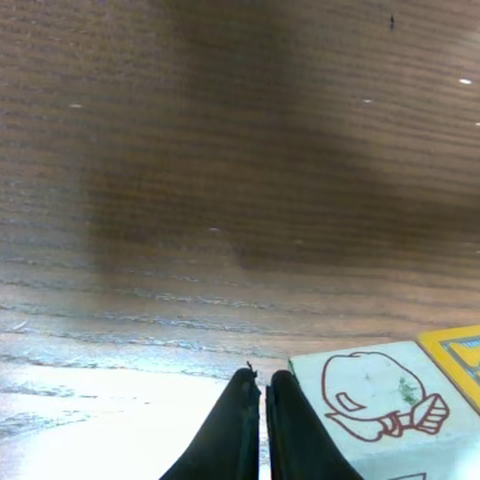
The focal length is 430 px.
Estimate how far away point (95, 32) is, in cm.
13.6
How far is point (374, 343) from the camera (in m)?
0.168
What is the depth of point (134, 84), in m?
0.140
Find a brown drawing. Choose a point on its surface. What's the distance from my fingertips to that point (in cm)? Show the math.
Where the fingertips would meet: at (260, 394), depth ≈ 9.5 cm
Brown drawing: at (379, 402), depth ≈ 8.2 cm
Forward = object depth − fingertip depth = 8.2 − 9.5 = -1.3 cm
Right of the fingertips ≈ 2.3 cm
Down from the fingertips ≈ -0.3 cm
Straight-line distance = √(forward² + right² + down²) = √((-1.3)² + 2.3² + (-0.3)²) = 2.7 cm
